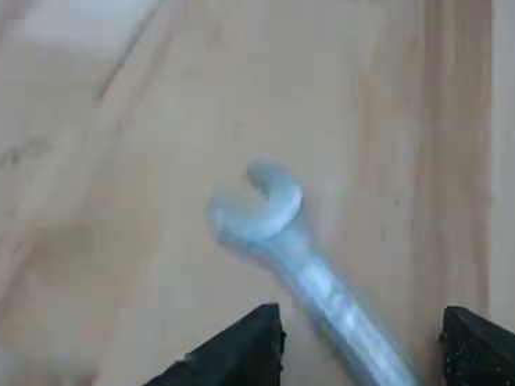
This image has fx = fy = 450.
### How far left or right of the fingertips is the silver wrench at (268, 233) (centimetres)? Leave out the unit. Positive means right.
-2.4

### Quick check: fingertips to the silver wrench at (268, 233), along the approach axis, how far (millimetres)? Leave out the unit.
17

